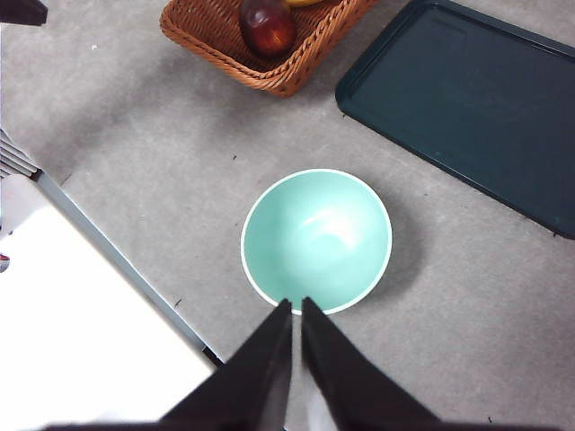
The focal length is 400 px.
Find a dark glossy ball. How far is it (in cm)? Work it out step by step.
Pixel: (268, 25)
Edges: (241, 29), (295, 29)
Size in the image = 295 - 241 = 54 px
Real size ~ 5.6 cm
Depth = focal length * real size / size in the image = 400 * 5.6 / 54 = 41.5 cm
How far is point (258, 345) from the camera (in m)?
0.092
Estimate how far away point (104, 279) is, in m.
0.415
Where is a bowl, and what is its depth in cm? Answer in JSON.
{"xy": [316, 237], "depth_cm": 37.2}
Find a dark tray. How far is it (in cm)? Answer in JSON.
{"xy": [467, 100], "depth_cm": 38.1}
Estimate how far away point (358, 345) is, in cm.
33.0
